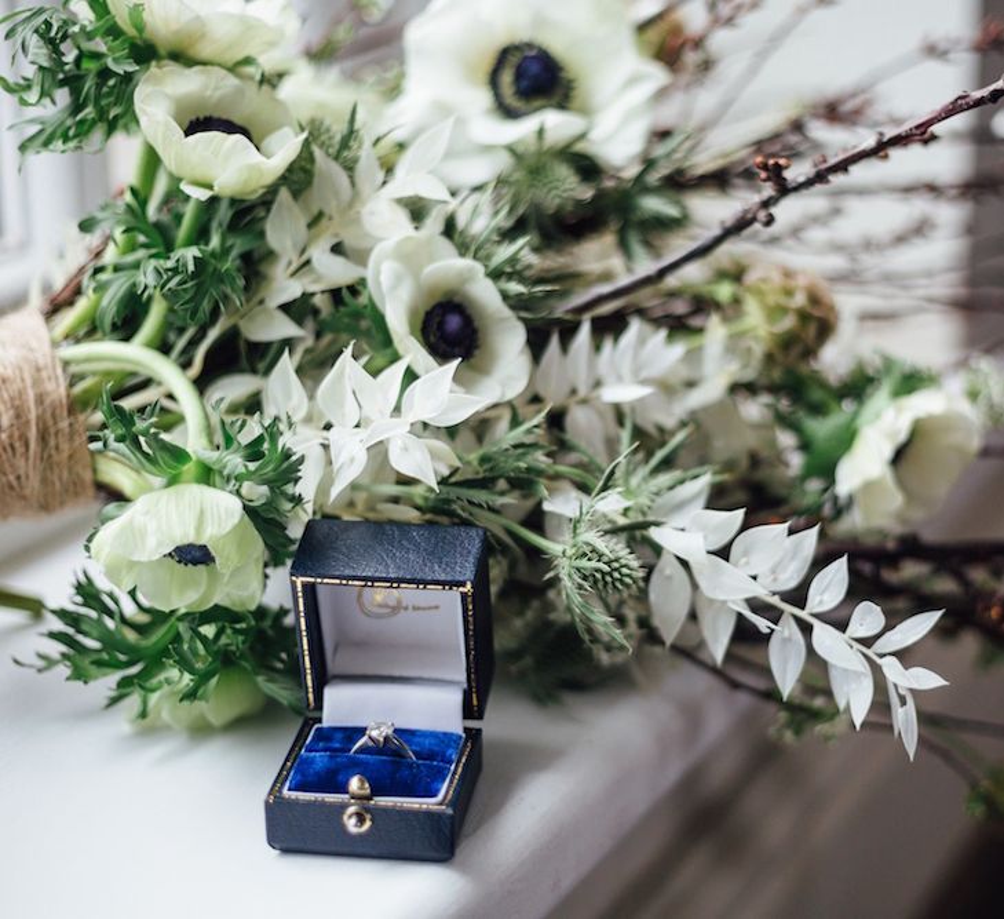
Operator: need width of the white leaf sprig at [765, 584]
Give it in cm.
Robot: Around 4.7 cm.
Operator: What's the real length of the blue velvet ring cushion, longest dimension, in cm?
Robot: Around 4.5 cm.
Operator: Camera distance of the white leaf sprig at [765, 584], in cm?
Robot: Around 54.9 cm.
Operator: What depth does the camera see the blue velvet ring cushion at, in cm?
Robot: Around 52.9 cm.
